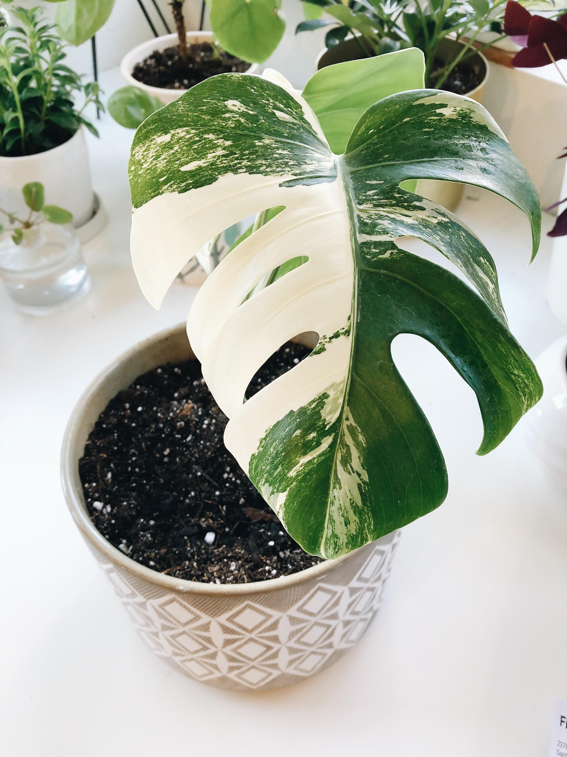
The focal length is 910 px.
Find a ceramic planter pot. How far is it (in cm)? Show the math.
Pixel: (227, 612)
Edges: (70, 418), (318, 670)
Size in the image = √((318 - 70)² + (670 - 418)²) = 354 px
Physical size ≈ 17.0 cm
Depth = focal length · physical size / size in the image = 910 · 17.0 / 354 = 43.7 cm
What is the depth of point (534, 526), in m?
0.586
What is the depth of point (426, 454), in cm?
32.4
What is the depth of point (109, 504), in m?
0.474
